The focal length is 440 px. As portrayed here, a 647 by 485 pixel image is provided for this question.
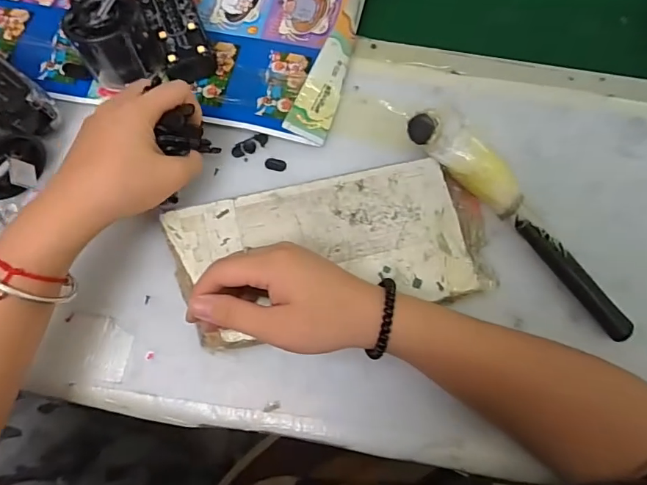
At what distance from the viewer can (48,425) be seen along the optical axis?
427 millimetres

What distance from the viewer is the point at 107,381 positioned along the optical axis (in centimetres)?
32.9

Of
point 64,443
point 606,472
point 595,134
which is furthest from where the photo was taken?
point 64,443

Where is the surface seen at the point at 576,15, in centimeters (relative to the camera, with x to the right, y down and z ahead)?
(23.5, -21.2, 40.5)

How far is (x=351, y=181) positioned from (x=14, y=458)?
39.9 cm

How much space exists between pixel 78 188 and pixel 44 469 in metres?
0.30

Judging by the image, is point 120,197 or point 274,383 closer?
point 120,197

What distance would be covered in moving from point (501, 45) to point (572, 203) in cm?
16.6

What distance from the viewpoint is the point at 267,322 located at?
26.1cm

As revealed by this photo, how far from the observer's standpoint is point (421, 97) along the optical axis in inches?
14.89

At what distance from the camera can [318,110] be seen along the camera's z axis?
0.37 metres

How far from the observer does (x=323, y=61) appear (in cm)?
37.2

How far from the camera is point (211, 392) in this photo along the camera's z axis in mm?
328

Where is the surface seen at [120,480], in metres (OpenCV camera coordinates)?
(-0.199, 0.233, 0.441)

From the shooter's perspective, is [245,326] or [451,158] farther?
[451,158]

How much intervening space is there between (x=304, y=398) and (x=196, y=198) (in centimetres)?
17.5

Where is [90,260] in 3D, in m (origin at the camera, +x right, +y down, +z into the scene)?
(-0.183, 0.014, 0.349)

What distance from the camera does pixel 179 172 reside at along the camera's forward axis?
0.31 meters

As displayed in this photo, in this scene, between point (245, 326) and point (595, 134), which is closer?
point (245, 326)

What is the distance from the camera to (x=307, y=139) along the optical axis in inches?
14.57

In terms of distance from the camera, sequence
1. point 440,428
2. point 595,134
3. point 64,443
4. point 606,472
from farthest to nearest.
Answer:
point 64,443
point 595,134
point 440,428
point 606,472

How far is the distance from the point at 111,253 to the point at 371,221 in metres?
0.21

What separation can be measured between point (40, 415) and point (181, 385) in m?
0.20
